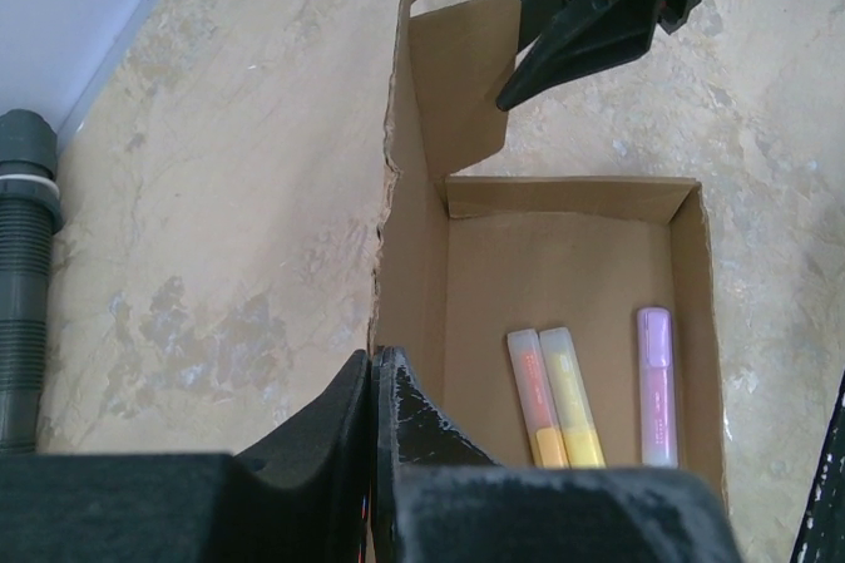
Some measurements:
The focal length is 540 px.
Of the gripper's left or right sides in the wrist camera view, which one has the purple highlighter at (653, 317)?
right
If a tool must reach the purple highlighter at (653, 317) from the side facing the orange highlighter at (524, 349), is that left or right, from the camera's view?
left
